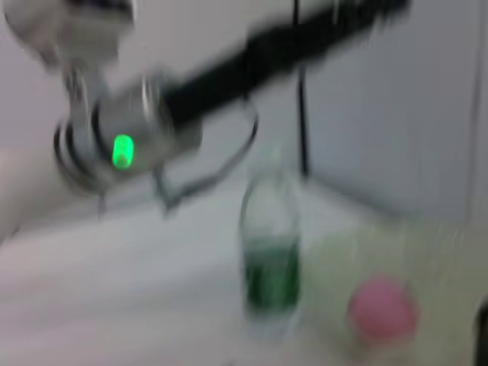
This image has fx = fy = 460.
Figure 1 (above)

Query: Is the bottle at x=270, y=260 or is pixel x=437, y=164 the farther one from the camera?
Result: pixel x=437, y=164
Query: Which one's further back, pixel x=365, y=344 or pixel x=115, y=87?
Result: pixel x=115, y=87
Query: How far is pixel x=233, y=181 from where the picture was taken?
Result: 91.2cm
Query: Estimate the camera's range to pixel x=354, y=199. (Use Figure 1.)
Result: 78.4cm
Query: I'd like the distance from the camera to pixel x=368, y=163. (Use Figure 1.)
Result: 73.2cm
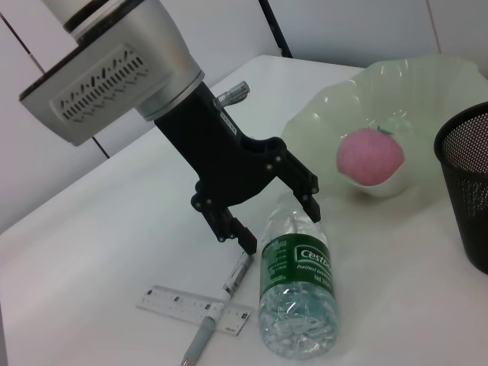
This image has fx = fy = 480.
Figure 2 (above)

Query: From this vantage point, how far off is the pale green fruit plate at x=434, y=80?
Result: 51.6cm
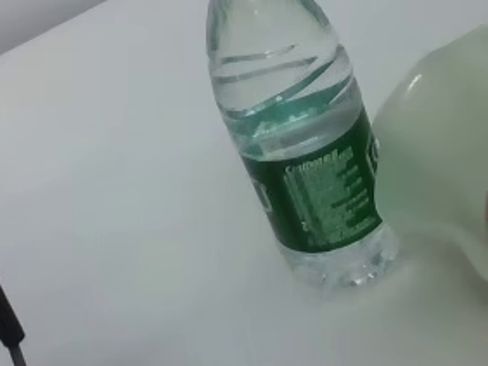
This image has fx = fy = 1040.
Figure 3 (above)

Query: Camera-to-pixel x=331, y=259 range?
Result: 47.0cm
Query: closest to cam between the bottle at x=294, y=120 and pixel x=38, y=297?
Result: the bottle at x=294, y=120
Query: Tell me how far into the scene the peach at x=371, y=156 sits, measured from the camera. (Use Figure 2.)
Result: 43.9cm
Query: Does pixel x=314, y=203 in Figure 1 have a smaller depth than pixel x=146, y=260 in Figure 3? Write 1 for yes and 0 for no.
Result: 0
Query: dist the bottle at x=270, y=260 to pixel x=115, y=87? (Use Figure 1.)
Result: 47.8cm
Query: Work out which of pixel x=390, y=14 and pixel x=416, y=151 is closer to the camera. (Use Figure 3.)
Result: pixel x=416, y=151
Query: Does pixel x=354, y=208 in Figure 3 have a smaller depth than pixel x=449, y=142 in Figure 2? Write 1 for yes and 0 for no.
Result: 0
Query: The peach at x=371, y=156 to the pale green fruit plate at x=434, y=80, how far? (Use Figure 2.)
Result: 14.5cm
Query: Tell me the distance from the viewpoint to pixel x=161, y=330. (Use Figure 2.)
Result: 46.0cm
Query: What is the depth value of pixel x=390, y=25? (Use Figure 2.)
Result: 62.8cm
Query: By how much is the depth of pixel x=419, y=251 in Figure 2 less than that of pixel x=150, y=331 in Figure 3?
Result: 11.4cm
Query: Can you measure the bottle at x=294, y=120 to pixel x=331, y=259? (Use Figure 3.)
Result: 7.4cm
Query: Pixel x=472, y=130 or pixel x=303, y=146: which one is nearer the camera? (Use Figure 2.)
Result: pixel x=472, y=130
